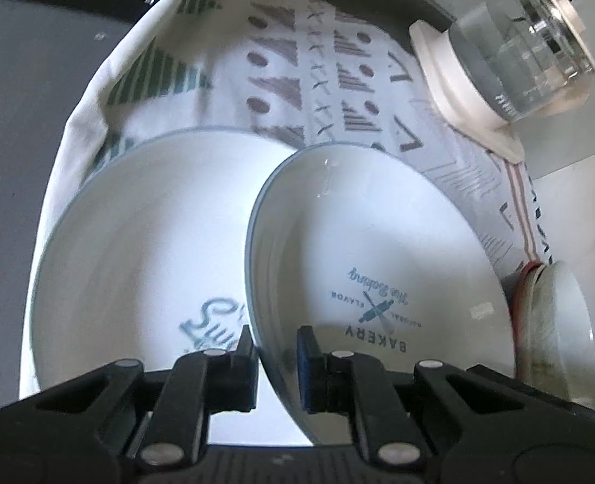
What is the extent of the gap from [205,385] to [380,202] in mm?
163

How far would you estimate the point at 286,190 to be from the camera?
189 mm

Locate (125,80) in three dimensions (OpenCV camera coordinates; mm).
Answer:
(-104, -99, 220)

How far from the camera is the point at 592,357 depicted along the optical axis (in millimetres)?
303

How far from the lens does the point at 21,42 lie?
0.188 metres

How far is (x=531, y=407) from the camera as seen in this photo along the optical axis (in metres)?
0.070

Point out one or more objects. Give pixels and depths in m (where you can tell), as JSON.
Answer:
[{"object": "patterned cloth", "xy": [328, 82], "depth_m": 0.332}, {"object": "glass kettle", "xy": [519, 56]}, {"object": "larger white plate", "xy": [139, 257], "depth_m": 0.202}]

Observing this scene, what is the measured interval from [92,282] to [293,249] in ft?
0.327

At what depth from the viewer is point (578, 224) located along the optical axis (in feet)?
3.031

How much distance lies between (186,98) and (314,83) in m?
0.121

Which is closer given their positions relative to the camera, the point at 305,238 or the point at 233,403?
the point at 233,403

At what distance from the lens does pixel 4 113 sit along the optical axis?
17.8 cm

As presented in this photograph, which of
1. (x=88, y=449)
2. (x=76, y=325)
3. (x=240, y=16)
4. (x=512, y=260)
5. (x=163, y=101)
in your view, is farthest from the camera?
(x=512, y=260)

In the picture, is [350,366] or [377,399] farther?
[350,366]

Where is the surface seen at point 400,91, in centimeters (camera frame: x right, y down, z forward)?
(10.7, -15.4, 39.1)

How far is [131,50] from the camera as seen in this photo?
200 millimetres

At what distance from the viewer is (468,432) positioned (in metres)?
0.064

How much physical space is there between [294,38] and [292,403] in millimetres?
295
